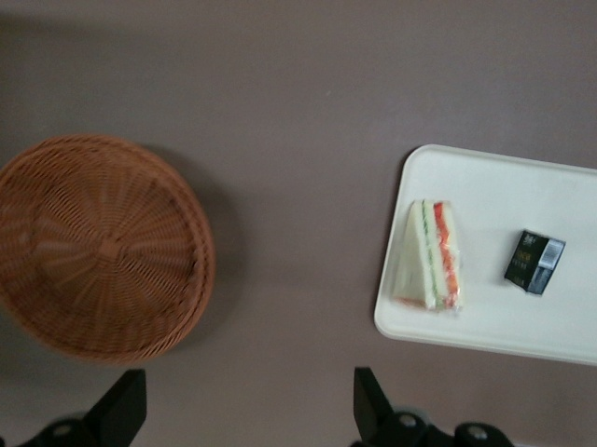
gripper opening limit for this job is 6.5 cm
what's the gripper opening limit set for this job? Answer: the gripper opening limit is 6.5 cm.
depth from camera for the point at (x=440, y=102)
Round it. Answer: Approximately 46 centimeters.
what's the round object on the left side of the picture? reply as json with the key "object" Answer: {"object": "wicker basket"}
At what distance from the camera does the point at (x=431, y=78) appear? Round it. Answer: That's 46 centimeters.
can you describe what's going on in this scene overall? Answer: it's a view looking down at a plain greyish surface with a round brown woven basket on one side and a white tray on the other. the tray holds a wrapped sandwich and a small dark box. two black gripper fingers poke in at the bottom edge.
Tell me how far into the scene the tray at (x=522, y=327) sits, measured from the camera. Round it. Answer: That's 51 centimeters.
Which has the larger depth value, the point at (x=497, y=422) or the point at (x=146, y=77)? Answer: The farther one is the point at (x=497, y=422).
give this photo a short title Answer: basket and tray from above
